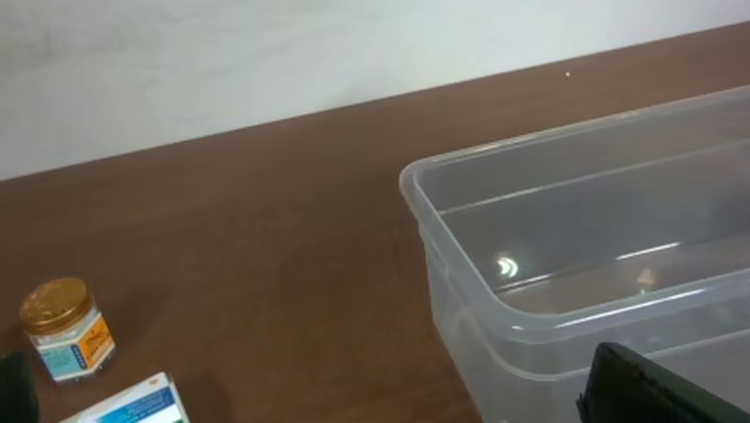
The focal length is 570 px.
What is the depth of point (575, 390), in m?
0.218
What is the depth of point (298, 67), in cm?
60.3
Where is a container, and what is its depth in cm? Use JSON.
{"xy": [638, 229], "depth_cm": 34.5}
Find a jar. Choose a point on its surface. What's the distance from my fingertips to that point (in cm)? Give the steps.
Where the fingertips would meet: pixel (310, 377), depth ~ 9.5 cm
Jar: pixel (58, 315), depth ~ 31.4 cm
Forward = object depth - fingertip depth = 31.4 - 9.5 = 21.9 cm
Right of the fingertips ~ -14.2 cm
Down from the fingertips ~ 4.4 cm
Straight-line distance = sqrt(forward**2 + right**2 + down**2) = sqrt(21.9**2 + (-14.2)**2 + 4.4**2) = 26.5 cm
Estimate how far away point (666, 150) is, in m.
0.322
